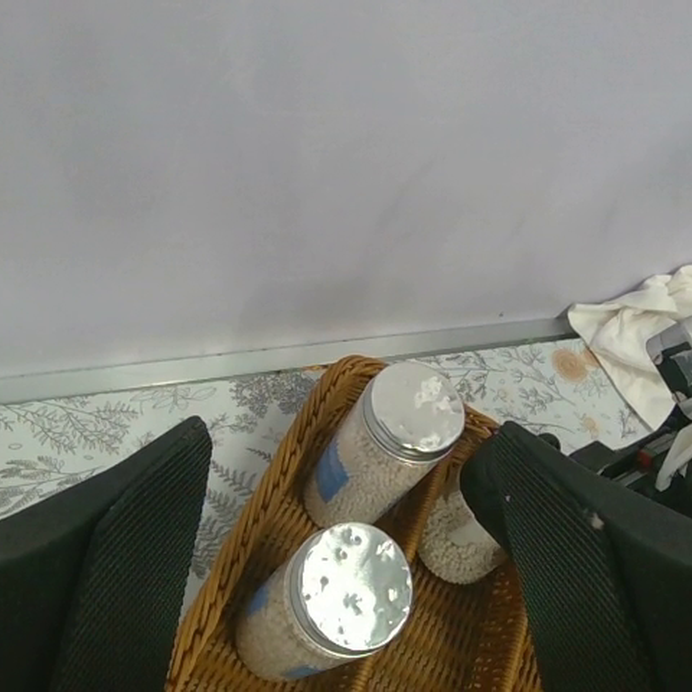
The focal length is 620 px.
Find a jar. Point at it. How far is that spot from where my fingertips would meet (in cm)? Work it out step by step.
Where the fingertips would meet: at (354, 430), depth ~ 14.9 cm
Jar: at (327, 611), depth ~ 27.0 cm
Ahead = object depth - fingertip depth = 27.0 - 14.9 = 12.1 cm
Right of the fingertips ~ -1.3 cm
Down from the fingertips ~ 9.5 cm
Straight-line distance = sqrt(ahead**2 + right**2 + down**2) = sqrt(12.1**2 + (-1.3)**2 + 9.5**2) = 15.4 cm
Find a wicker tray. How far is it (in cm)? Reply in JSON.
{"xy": [460, 649], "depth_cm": 43.3}
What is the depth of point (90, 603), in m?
0.083
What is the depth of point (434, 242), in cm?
48.9
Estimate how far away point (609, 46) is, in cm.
36.7
